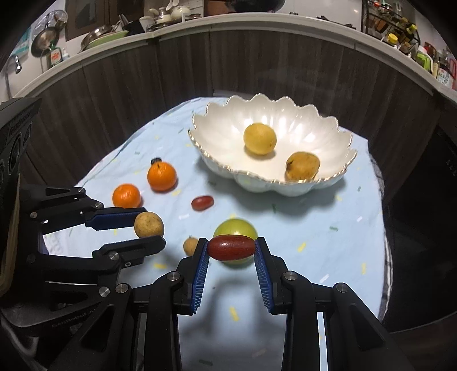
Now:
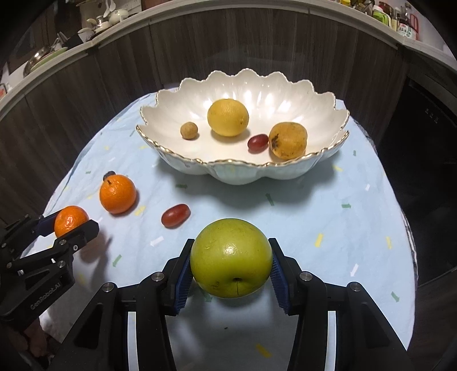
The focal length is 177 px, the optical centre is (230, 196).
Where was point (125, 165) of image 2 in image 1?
[171, 155]
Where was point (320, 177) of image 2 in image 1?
[320, 201]
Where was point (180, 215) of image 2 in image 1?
[206, 203]
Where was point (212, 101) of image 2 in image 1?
[252, 121]
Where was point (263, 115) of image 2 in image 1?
[292, 141]
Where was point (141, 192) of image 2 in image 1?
[180, 179]
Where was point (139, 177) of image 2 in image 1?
[181, 168]
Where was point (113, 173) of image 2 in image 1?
[160, 159]
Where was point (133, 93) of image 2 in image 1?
[185, 91]
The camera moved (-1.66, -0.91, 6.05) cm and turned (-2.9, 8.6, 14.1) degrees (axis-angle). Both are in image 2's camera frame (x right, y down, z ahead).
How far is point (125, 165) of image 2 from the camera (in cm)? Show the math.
Match in image 1: (171, 155)
Lens distortion: too large to triangulate
Depth ≈ 22.7 cm
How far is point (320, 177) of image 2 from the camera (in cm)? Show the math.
Match in image 1: (320, 201)
Lens distortion: too large to triangulate
Depth ≈ 19.3 cm
